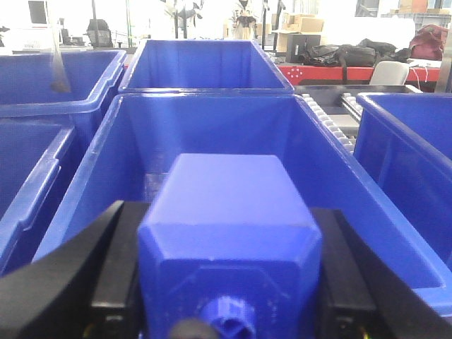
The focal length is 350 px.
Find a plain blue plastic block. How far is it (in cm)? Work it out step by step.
Pixel: (228, 229)
Edge pixels: (139, 245), (320, 248)
Size in pixels = √((320 - 139)² + (248 - 245)²) = 181 px
Physical size ≈ 4.1 cm
Distance from the camera = focal length · physical size / size in pixels = 350 · 4.1 / 181 = 7.9 cm
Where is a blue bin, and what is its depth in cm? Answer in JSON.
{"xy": [165, 66], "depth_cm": 106.0}
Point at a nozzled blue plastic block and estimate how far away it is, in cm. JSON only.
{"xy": [94, 72], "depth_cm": 85.4}
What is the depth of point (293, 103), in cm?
66.8
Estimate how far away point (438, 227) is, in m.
0.47
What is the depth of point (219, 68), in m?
1.09
